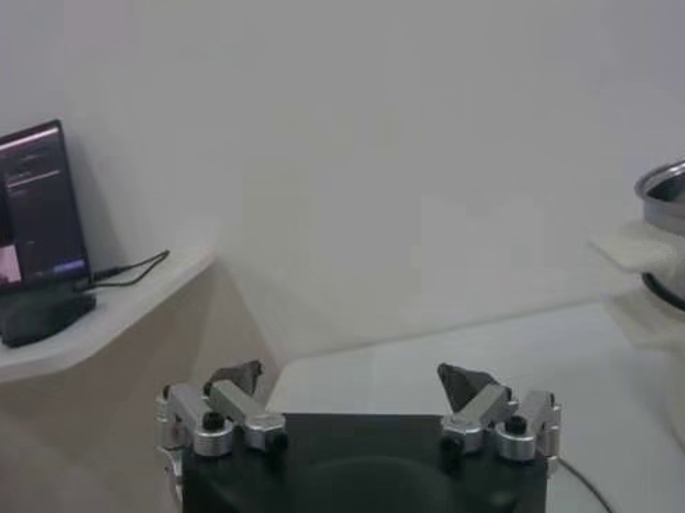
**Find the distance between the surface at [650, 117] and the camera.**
approx. 61.5cm

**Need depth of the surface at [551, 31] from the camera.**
approx. 60.4cm

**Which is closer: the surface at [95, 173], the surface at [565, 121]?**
the surface at [565, 121]

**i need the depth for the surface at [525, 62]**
approx. 61.6cm

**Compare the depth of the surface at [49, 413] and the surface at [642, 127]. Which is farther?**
the surface at [49, 413]

